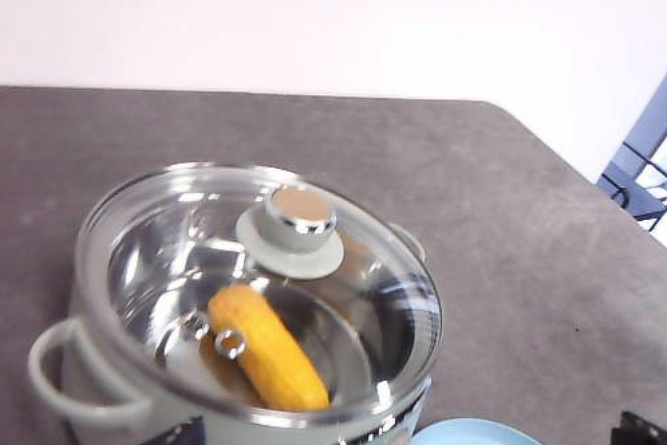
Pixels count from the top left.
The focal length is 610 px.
Which way must the camera pan, left or right, for the lid @ (185, 231) to arrive at the middle of the frame?
left
If the arm reached for the image centre instead of the lid @ (185, 231), which way would it be off from the lid @ (185, 231), right or left?
right
If the corn @ (275, 363) slid a bit leftward in the camera's view, would the room between it and the gripper become smaller or larger?
larger
